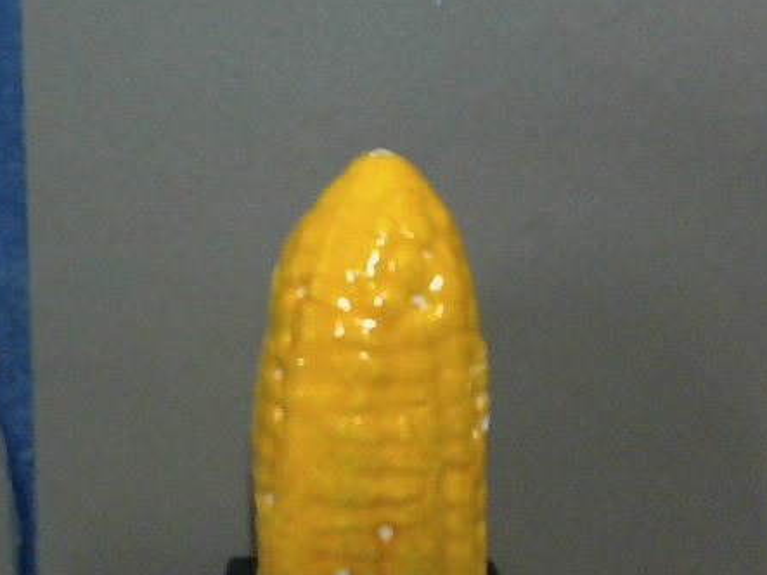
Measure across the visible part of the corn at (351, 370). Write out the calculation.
Physical span ≈ 3.6 cm
Edges: (260, 370), (487, 370)
Span in the image = 487 - 260 = 227 px
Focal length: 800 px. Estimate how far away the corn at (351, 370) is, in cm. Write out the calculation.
Depth = focal length · physical span / span in the image = 800 · 3.6 / 227 = 12.7 cm
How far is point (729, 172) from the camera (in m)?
0.172
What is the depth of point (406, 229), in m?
0.127
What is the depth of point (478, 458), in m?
0.124
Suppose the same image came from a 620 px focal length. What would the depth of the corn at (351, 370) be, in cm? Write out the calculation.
Depth = focal length · physical span / span in the image = 620 · 3.6 / 227 = 9.8 cm
